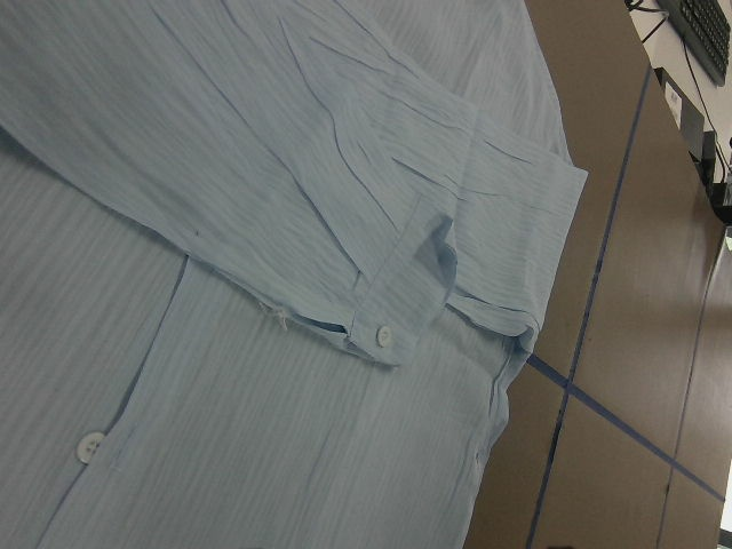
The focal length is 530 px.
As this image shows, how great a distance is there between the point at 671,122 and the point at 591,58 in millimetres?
261

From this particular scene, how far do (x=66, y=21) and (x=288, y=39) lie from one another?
10.4cm

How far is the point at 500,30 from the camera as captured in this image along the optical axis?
404 mm

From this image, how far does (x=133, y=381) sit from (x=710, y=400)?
1015 millimetres

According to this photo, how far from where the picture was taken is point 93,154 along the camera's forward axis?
208 millimetres

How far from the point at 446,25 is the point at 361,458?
28.7 cm

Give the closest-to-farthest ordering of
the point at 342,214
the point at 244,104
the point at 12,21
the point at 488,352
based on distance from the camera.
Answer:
the point at 12,21 → the point at 244,104 → the point at 342,214 → the point at 488,352

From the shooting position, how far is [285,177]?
271mm

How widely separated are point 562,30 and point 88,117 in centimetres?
42.2

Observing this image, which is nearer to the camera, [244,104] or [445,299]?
[244,104]

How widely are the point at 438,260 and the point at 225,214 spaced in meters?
0.156

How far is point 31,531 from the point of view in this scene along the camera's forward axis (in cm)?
19.9

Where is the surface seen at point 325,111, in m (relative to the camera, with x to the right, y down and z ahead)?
(-0.022, -0.089, 0.286)

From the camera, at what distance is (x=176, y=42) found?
227mm

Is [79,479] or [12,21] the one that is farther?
[79,479]

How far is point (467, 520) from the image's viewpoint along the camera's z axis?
1.322 feet

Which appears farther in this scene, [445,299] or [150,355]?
[445,299]

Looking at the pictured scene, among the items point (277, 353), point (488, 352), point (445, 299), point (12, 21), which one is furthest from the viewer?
point (488, 352)

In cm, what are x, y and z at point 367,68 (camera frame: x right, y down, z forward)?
(0.1, -12.1, 30.7)

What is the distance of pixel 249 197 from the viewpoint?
0.257 meters

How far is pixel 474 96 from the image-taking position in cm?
38.3

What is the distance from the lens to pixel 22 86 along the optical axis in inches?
7.46

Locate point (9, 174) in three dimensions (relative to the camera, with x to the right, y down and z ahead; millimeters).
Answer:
(-127, -37, 189)
